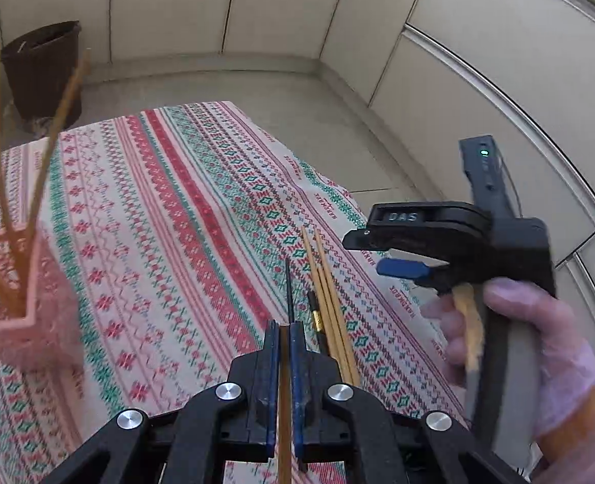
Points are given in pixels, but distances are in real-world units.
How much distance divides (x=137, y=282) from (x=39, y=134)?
2.291 ft

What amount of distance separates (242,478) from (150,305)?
0.530 ft

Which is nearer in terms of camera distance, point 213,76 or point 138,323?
point 138,323

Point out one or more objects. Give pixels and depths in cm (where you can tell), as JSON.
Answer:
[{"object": "single wooden chopstick", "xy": [284, 457], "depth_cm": 10.7}, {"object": "pink lattice holder", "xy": [10, 298]}, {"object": "patterned cloth", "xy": [164, 236], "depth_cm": 28.4}, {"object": "dark bin", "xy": [41, 67]}]

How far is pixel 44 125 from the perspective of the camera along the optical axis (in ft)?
1.92

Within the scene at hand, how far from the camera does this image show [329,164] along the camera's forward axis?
2.800 ft

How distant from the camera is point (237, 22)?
88.7 centimetres

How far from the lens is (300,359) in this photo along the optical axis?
9.2 centimetres

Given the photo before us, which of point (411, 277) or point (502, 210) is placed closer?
point (502, 210)

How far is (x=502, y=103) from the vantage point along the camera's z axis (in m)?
0.54

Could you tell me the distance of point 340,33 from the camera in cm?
97.6

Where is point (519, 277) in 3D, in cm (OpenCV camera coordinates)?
(12.1, 1.8, 13.9)

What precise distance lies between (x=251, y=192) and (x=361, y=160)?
25.56 inches

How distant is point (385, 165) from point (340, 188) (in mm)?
588

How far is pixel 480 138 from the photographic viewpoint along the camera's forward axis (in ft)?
0.64

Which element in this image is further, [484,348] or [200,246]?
[200,246]

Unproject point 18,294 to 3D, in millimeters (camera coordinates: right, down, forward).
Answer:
(-193, 34, 151)

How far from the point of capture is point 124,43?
0.77m
